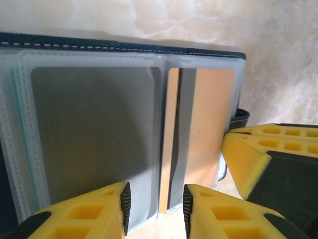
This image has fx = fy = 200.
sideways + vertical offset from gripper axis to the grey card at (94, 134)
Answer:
1.0 inches to the left, 1.2 inches up
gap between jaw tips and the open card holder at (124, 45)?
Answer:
2.8 inches
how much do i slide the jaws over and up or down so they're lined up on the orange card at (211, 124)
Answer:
1.4 inches to the right, 0.6 inches up
